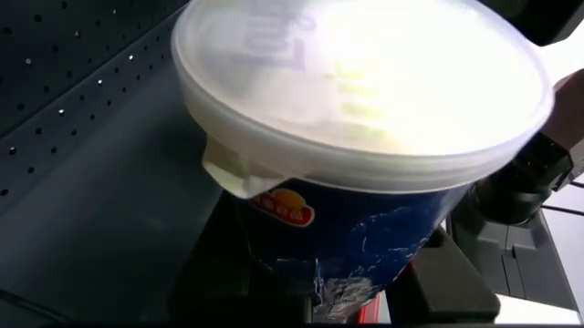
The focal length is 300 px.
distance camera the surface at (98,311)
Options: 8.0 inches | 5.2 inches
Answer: 8.0 inches
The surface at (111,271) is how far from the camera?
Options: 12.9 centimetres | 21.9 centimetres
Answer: 21.9 centimetres
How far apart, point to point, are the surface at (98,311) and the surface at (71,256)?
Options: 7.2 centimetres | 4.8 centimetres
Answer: 4.8 centimetres
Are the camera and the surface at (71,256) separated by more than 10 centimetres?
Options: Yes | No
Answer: Yes
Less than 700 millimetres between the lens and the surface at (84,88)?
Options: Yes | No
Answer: Yes
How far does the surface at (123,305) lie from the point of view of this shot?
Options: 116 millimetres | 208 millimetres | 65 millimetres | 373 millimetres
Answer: 208 millimetres
